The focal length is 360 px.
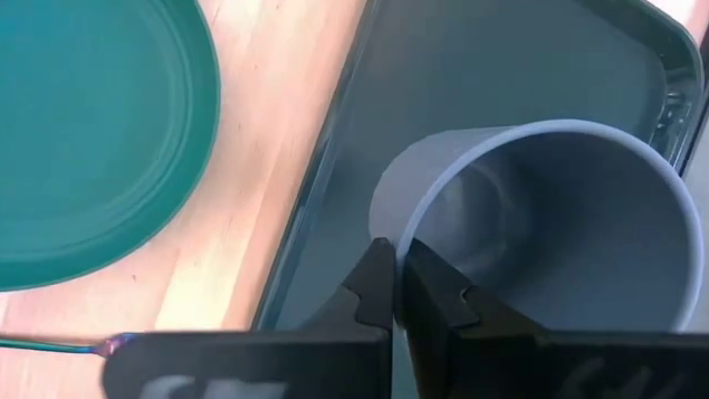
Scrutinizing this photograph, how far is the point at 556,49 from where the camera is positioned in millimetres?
338

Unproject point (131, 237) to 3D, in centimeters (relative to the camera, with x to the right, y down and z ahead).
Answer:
(-14.4, 2.5, 23.2)

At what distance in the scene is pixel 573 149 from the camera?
4.61 inches

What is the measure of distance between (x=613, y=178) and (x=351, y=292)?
0.097 m

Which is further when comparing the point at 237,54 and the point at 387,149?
the point at 387,149

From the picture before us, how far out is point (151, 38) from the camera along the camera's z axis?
243 mm

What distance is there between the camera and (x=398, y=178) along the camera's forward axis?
0.130m

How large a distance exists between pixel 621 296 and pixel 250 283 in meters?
0.243

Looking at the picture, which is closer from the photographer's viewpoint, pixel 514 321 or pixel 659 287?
pixel 514 321

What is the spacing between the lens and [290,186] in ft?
0.946

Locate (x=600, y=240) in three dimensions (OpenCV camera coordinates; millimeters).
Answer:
(88, 15, 129)

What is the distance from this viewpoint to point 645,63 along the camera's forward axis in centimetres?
36.7

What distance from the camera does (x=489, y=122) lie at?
1.076 ft

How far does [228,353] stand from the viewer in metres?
0.034

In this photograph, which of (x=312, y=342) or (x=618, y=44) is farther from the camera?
(x=618, y=44)

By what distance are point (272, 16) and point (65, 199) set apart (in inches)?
7.57

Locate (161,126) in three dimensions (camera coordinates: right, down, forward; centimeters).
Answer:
(-13.5, -5.1, 25.2)

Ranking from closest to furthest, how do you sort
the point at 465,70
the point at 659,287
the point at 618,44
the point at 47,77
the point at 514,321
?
the point at 514,321
the point at 659,287
the point at 47,77
the point at 465,70
the point at 618,44

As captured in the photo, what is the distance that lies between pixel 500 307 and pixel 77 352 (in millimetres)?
311

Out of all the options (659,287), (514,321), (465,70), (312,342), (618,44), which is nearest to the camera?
(312,342)

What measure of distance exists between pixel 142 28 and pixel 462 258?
251 mm

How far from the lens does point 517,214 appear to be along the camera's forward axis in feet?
0.542

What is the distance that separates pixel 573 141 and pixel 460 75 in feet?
0.741
